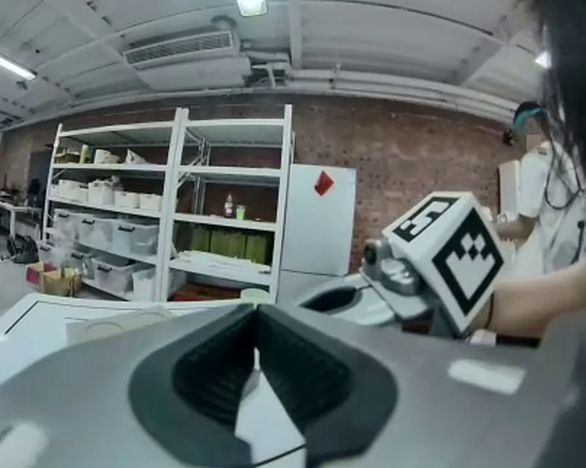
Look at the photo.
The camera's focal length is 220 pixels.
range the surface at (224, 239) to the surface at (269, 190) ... 0.71 m
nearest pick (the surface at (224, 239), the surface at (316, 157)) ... the surface at (224, 239)
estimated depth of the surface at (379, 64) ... 2.07 m
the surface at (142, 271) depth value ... 1.84 m
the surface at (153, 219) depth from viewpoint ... 1.90 m
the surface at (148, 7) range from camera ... 1.05 m
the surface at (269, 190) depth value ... 2.25 m
